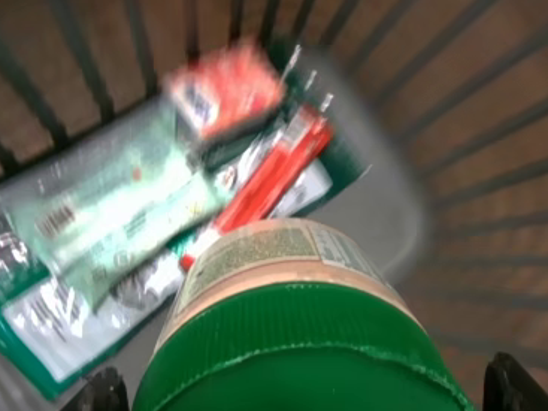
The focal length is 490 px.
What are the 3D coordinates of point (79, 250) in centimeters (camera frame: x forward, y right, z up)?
(33.3, -12.7, -3.0)

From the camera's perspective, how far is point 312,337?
74mm

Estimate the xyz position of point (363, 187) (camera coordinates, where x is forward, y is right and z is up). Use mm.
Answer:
(413, 78, 15)

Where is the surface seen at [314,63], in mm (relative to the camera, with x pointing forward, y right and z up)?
(418, 36, 121)

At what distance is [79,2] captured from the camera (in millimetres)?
254

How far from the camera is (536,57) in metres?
0.27

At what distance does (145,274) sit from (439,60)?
254 mm

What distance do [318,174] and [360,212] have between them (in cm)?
5.0

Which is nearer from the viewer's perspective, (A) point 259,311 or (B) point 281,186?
(A) point 259,311

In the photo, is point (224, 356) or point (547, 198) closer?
point (224, 356)

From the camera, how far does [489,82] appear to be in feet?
0.98

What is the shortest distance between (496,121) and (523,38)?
58 mm

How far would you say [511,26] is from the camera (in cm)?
27.1

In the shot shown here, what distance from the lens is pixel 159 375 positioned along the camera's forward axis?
79mm

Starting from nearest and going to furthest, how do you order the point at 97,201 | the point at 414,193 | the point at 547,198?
the point at 547,198
the point at 97,201
the point at 414,193

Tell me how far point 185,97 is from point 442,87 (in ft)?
0.61

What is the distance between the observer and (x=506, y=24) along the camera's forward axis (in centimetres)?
27.2

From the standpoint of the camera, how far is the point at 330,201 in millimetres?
406

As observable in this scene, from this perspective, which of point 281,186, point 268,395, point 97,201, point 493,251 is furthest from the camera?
point 281,186

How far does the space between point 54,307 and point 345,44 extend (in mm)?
290

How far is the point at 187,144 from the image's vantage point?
14.39 inches

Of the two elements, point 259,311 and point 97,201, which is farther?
point 97,201

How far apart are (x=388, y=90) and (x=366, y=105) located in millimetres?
34
